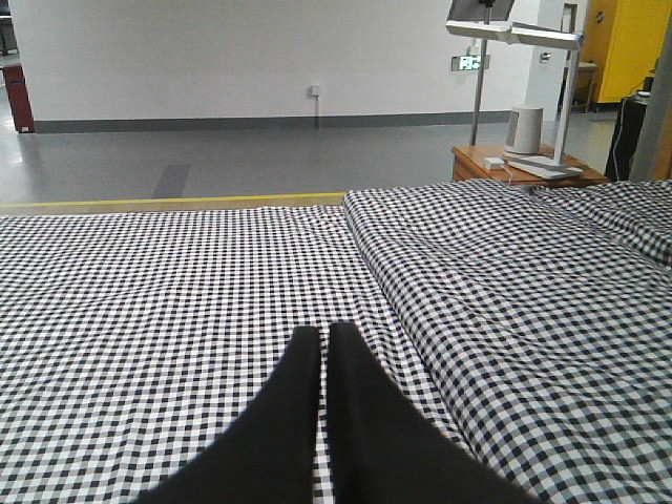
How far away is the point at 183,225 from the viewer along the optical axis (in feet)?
4.397

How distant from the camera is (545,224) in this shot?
1.154m

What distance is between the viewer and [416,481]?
0.201 feet

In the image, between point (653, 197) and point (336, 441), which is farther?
point (653, 197)

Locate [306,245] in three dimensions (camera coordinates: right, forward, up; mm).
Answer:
(-43, 1210, -37)

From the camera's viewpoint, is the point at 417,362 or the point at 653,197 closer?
the point at 417,362

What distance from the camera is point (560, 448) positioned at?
0.573 metres

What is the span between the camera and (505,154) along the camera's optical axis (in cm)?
199.7

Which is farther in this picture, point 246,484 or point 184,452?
point 184,452

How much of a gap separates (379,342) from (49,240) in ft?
2.837

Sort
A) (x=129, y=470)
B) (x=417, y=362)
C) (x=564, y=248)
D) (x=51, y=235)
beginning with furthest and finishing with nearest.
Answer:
(x=51, y=235), (x=564, y=248), (x=417, y=362), (x=129, y=470)

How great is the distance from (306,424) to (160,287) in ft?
3.321

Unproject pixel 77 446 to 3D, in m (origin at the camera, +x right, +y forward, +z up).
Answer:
(-0.316, 0.669, -0.278)

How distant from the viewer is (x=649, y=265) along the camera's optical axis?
3.202 feet

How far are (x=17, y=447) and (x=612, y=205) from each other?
137.1 cm

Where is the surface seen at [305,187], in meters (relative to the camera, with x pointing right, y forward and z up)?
(-0.122, 3.264, 0.264)

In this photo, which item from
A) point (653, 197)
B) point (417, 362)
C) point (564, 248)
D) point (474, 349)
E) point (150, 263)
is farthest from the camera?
point (653, 197)

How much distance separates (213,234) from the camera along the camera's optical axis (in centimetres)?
127.3

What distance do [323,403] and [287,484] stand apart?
1.343 ft

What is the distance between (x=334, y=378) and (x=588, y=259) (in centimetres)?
102.7

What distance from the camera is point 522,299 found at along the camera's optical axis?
0.874 metres

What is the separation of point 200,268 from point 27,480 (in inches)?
20.94

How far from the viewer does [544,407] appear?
0.630m
